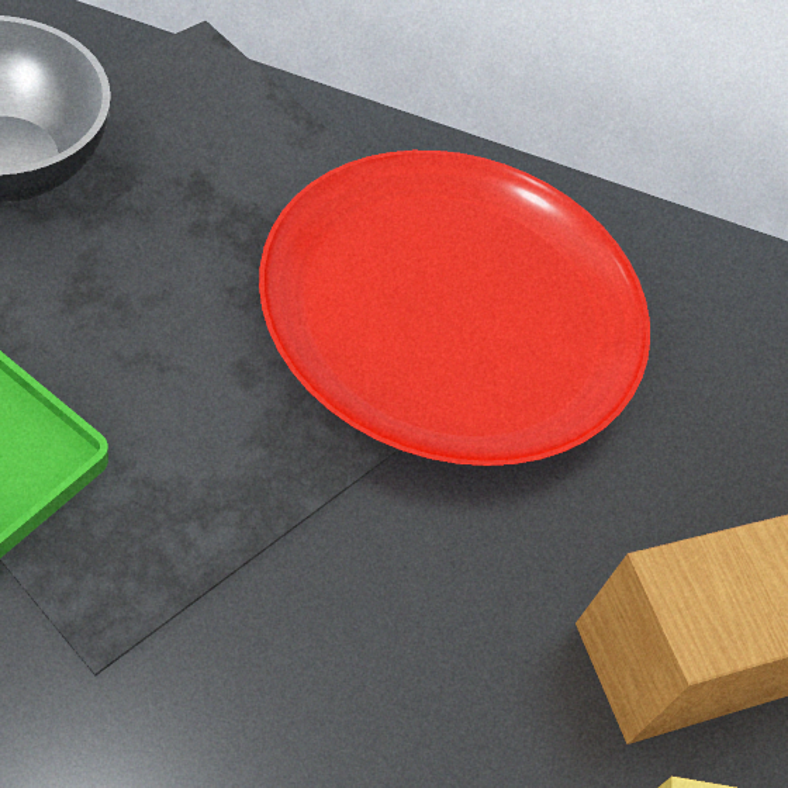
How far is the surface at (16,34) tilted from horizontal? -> 81 deg
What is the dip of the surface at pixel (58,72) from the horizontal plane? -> 65 deg
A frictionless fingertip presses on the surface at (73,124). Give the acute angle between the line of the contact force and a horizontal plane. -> 40 deg
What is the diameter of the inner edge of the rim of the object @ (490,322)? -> 183 mm
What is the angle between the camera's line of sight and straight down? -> 36 deg
